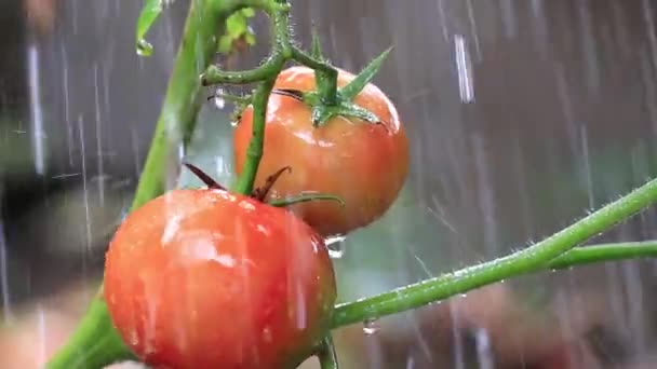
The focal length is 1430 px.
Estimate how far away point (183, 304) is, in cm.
43.6
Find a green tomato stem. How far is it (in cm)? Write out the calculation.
Pixel: (255, 139)
Opposite edges: (245, 194), (268, 79)
Apparent size = sqrt((268 - 245)^2 + (194 - 79)^2) = 117 px
Actual size: about 3.7 cm
Depth = focal length * actual size / apparent size = 1430 * 3.7 / 117 = 45.2 cm
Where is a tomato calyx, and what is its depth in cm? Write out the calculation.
Pixel: (265, 189)
Opposite edges: (183, 163), (343, 204)
Apparent size = sqrt((343 - 183)^2 + (204 - 163)^2) = 165 px
Actual size: about 5.4 cm
Depth = focal length * actual size / apparent size = 1430 * 5.4 / 165 = 46.8 cm
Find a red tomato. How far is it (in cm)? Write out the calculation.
Pixel: (331, 155)
Opposite edges: (246, 110), (398, 192)
Apparent size = sqrt((398 - 246)^2 + (192 - 110)^2) = 173 px
Actual size: about 6.0 cm
Depth = focal length * actual size / apparent size = 1430 * 6.0 / 173 = 49.6 cm
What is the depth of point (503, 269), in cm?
44.8
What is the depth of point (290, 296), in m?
0.444
